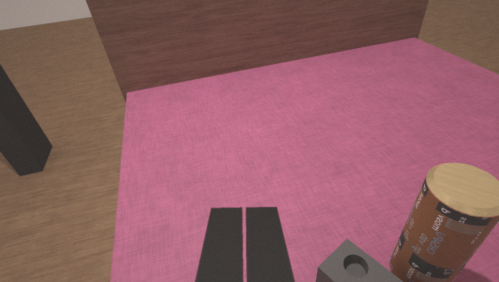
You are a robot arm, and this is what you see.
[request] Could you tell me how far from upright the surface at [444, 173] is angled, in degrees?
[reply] 90 degrees
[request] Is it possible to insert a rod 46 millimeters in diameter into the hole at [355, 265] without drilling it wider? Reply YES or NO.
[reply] NO
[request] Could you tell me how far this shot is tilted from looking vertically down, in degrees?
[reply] 51 degrees
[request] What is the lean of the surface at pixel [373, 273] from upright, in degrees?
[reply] 90 degrees
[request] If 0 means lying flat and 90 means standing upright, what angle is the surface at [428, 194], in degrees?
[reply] 90 degrees
